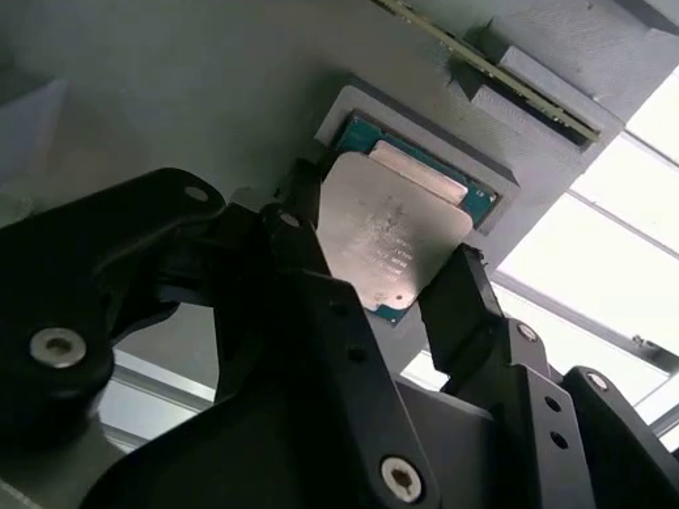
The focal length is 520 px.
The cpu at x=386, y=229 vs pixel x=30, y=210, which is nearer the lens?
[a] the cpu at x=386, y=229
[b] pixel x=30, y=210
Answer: a
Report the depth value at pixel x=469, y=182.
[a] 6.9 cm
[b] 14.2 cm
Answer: b
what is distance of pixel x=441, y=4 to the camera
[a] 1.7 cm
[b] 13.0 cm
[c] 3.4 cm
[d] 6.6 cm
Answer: b
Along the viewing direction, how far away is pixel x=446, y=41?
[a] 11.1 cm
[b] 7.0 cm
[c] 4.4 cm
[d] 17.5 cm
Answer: a
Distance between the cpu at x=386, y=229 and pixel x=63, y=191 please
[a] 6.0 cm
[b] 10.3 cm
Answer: b
